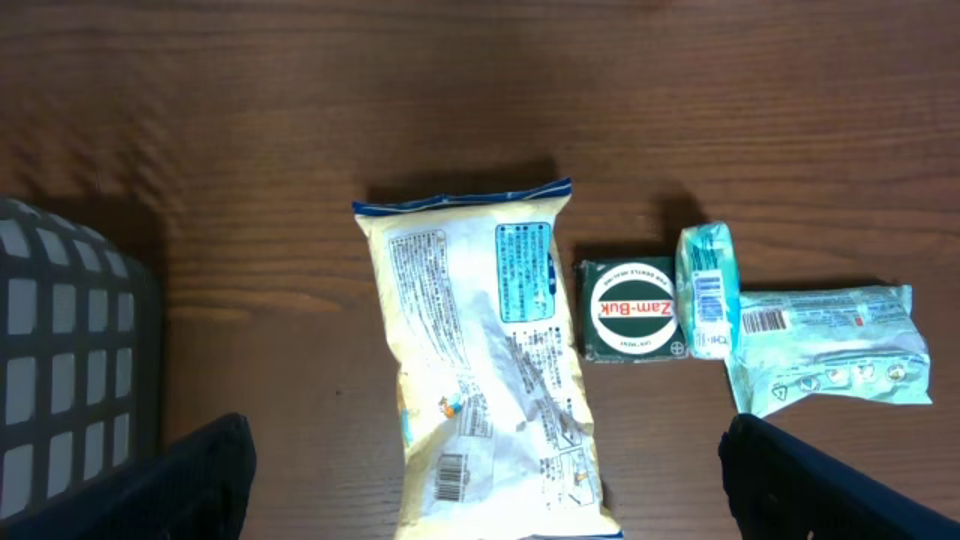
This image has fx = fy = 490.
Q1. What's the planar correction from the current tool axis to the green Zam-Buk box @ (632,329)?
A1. 91mm to the right / 90mm down

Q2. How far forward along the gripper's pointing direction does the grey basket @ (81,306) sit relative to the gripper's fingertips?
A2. 132mm

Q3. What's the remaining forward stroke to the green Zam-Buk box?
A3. 180mm

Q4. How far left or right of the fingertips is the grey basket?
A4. 195mm to the left

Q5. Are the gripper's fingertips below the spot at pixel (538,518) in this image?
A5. no

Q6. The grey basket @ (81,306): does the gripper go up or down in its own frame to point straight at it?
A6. down

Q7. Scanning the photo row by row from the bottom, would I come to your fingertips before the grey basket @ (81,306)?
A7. yes

